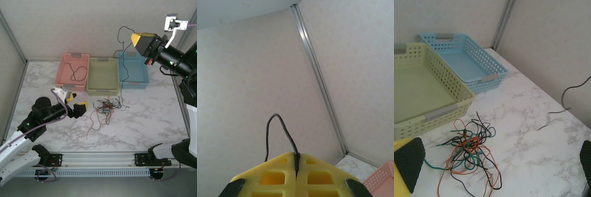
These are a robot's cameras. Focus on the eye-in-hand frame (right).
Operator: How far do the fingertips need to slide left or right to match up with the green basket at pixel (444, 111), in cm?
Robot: Close to 13.3 centimeters to the left.
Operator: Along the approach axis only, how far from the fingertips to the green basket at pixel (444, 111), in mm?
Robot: Looks like 230 millimeters.
